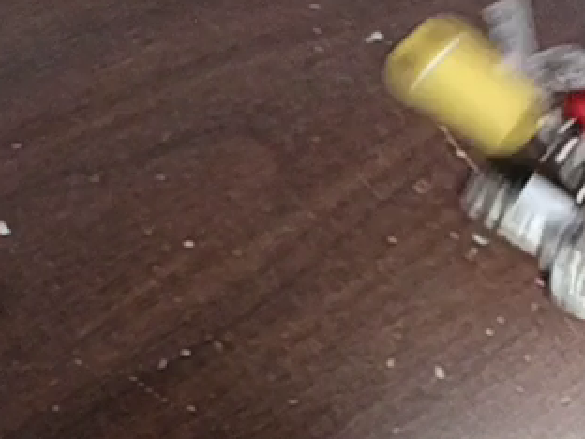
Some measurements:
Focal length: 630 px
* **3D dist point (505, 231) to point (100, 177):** 11.4 centimeters
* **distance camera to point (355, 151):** 17.6 centimeters
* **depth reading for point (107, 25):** 18.2 centimeters
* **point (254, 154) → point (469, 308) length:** 7.2 centimeters
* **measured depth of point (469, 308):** 16.5 centimeters
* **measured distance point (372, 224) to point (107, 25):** 10.0 centimeters
